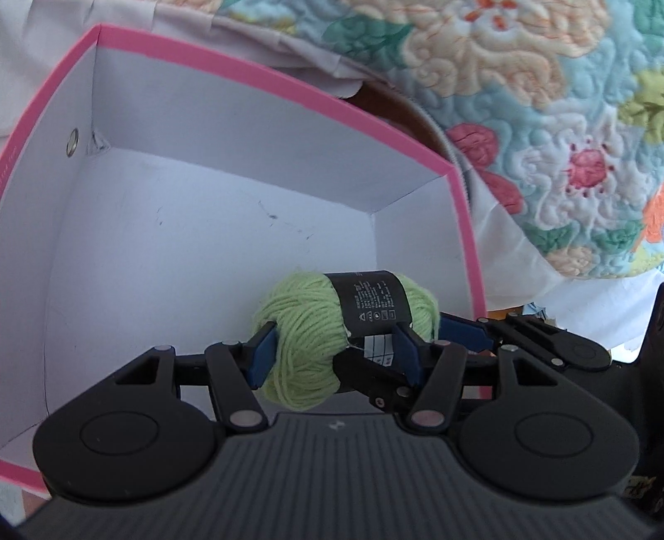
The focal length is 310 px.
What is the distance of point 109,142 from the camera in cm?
17.7

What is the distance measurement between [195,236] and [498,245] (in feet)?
0.93

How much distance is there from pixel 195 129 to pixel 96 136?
0.268 feet

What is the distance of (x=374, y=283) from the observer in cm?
16.8

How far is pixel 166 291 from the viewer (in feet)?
0.61

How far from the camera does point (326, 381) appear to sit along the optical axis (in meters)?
0.15

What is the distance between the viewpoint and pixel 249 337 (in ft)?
0.70

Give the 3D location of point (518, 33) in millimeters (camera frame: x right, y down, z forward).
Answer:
(113, -137, 127)

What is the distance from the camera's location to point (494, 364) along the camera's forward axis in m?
0.09

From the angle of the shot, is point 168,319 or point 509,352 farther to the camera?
point 168,319

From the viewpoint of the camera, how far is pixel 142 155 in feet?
0.65

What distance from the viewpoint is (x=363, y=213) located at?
312 millimetres

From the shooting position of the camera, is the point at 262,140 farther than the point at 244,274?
No

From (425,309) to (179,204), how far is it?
18.6 centimetres

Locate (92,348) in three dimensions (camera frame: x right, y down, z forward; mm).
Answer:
(-148, 56, 142)

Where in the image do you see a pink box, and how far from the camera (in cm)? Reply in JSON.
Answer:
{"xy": [249, 71], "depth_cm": 14.7}

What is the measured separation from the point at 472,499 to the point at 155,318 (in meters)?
0.20

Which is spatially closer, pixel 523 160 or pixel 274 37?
pixel 274 37
